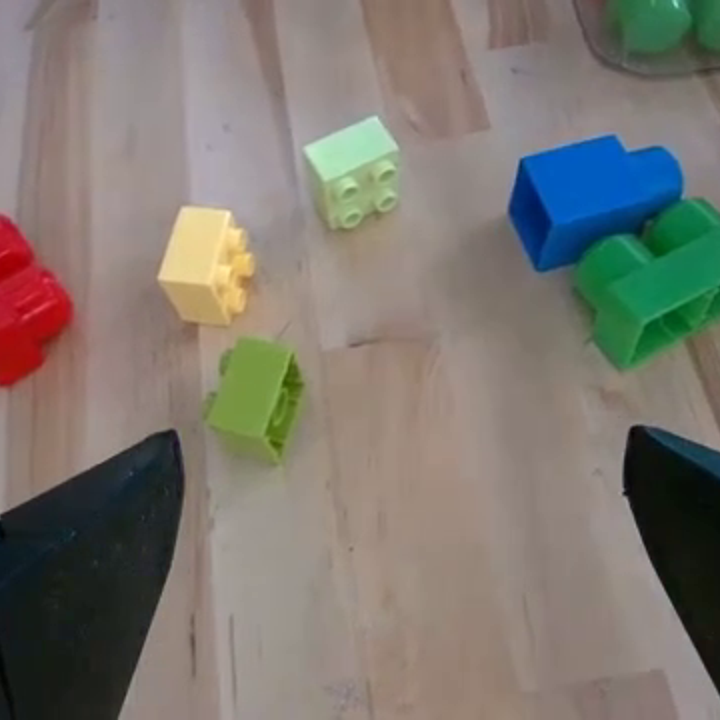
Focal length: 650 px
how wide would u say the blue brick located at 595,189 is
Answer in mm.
36

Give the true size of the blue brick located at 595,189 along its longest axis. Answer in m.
0.061

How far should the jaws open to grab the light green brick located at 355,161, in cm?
3.5

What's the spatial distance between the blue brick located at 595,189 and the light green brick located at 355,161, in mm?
87

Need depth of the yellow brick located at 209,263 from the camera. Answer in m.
0.228

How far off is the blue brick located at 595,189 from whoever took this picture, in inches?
9.1

